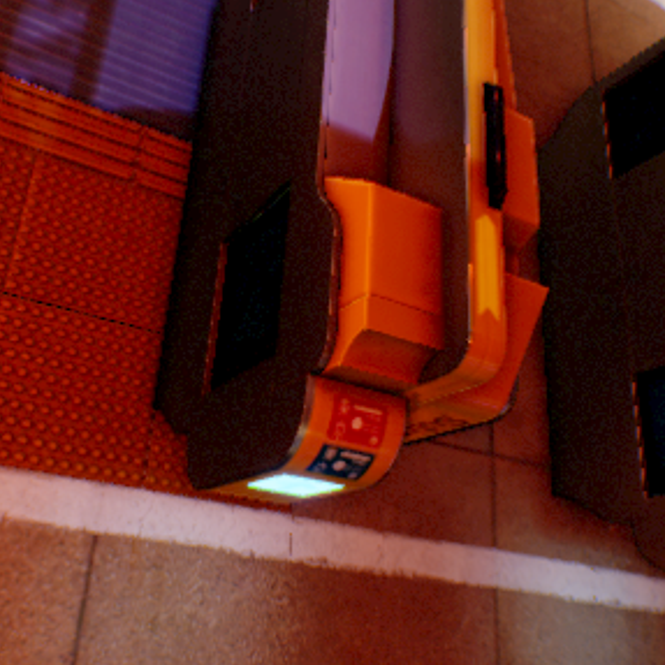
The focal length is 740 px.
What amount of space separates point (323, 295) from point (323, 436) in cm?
28

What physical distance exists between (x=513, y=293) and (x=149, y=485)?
1.25 m

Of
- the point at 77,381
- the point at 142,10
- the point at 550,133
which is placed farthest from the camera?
the point at 550,133

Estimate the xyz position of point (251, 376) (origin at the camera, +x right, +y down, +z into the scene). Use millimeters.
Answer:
(-194, 100, 1717)

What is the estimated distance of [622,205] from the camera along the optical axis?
3204 millimetres

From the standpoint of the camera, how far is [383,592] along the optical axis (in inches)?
102

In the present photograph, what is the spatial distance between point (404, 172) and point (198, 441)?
0.85 metres

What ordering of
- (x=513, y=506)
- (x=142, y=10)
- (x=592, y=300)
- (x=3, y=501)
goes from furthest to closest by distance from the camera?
(x=592, y=300) → (x=513, y=506) → (x=142, y=10) → (x=3, y=501)

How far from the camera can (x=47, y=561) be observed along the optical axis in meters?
2.02

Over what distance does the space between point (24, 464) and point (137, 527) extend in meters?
0.38

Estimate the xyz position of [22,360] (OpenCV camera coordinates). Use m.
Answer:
(-0.92, 0.08, 2.13)

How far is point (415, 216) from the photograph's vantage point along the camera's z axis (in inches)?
60.4

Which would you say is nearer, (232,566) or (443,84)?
(443,84)

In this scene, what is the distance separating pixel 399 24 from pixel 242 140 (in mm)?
564

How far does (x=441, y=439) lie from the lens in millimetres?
2924

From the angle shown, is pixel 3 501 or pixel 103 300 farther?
pixel 103 300

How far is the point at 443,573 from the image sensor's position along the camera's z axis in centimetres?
275

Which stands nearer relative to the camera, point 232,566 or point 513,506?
point 232,566

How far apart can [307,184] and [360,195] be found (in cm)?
24

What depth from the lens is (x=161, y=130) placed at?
103 inches

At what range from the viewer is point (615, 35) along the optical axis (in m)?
4.58

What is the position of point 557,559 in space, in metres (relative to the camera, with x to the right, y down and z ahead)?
(0.88, 0.90, 3.07)

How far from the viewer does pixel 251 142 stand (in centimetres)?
213
